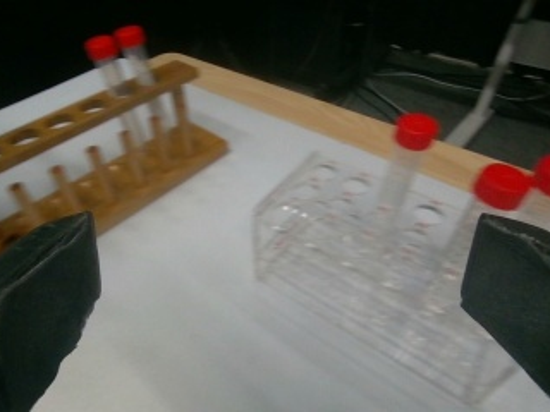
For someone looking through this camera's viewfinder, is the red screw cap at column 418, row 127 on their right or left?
Right
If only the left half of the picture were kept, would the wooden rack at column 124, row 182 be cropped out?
No
